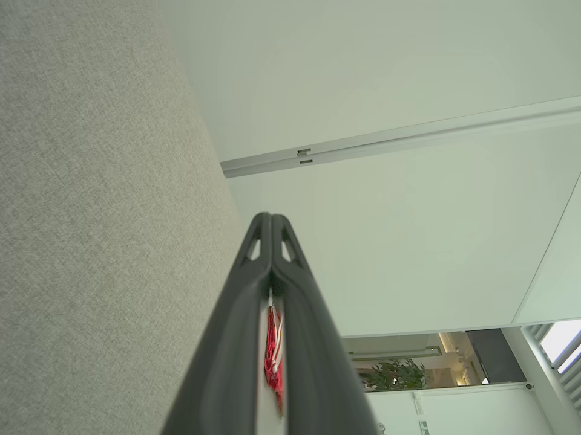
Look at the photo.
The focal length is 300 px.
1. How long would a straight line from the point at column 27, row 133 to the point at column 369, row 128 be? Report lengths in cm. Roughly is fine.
70
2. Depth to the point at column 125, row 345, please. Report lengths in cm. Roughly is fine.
20
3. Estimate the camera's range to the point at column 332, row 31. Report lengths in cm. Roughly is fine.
59
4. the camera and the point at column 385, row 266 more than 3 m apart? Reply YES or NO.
NO.
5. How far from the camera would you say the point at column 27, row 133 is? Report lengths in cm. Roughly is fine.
14
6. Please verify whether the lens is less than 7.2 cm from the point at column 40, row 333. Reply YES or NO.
NO.
